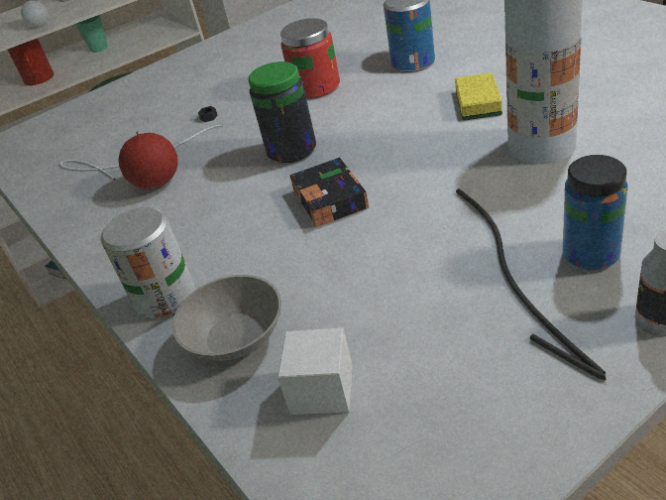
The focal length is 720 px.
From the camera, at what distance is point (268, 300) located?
78.4 centimetres

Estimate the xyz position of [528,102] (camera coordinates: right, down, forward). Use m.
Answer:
(0.239, -0.180, 0.872)

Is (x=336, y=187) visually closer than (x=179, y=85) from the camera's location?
Yes

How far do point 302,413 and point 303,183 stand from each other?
351 mm

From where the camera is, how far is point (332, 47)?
1137mm

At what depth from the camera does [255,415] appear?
0.694 metres

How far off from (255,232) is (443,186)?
0.250 metres

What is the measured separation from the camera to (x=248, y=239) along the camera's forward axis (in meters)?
0.909

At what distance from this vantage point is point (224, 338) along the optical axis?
2.544 feet

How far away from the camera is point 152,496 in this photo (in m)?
1.624

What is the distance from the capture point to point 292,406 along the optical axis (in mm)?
676

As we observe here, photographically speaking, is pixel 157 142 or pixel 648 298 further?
pixel 157 142

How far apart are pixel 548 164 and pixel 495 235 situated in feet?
0.525

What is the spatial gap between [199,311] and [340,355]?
207 mm

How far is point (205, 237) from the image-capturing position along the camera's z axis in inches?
36.56

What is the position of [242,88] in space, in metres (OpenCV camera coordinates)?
(-0.157, -0.278, 1.240)

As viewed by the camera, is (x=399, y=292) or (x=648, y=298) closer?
(x=648, y=298)

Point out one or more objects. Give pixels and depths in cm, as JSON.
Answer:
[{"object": "jar", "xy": [311, 55], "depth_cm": 111.4}, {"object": "sponge", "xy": [478, 96], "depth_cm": 102.9}, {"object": "nut", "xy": [207, 113], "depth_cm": 116.2}]
